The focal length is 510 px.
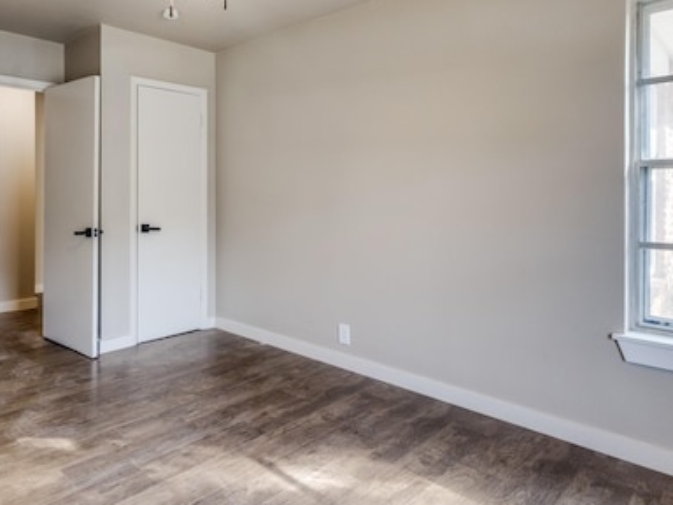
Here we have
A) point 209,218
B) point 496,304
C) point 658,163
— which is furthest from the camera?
point 209,218

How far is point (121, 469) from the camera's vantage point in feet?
7.64

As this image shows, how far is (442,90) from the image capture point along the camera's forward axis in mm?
3102

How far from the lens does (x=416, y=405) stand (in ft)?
10.6

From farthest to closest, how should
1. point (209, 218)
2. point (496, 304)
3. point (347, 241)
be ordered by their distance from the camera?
point (209, 218), point (347, 241), point (496, 304)

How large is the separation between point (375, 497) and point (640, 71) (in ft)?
7.55

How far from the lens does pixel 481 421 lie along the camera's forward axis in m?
3.04

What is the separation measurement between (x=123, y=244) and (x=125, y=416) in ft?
5.03

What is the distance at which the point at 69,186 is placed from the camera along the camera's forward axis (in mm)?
3836

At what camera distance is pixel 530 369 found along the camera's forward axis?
2958mm

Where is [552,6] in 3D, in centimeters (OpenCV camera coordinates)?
(110, -128, 268)

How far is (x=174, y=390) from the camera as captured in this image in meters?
3.25

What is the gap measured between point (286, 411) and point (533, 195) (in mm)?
1823

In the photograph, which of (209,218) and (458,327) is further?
(209,218)

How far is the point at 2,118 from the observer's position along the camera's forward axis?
489 centimetres

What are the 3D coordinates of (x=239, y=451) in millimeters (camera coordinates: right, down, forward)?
(-489, 963, 2562)

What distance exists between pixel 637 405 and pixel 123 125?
369cm

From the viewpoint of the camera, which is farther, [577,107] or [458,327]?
[458,327]

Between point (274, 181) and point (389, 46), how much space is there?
141 centimetres

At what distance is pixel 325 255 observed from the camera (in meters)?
3.82

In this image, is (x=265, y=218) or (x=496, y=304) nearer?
(x=496, y=304)

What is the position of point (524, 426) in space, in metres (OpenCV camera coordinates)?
(0.98, 0.91, 2.98)

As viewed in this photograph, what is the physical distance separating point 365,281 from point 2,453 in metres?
2.30
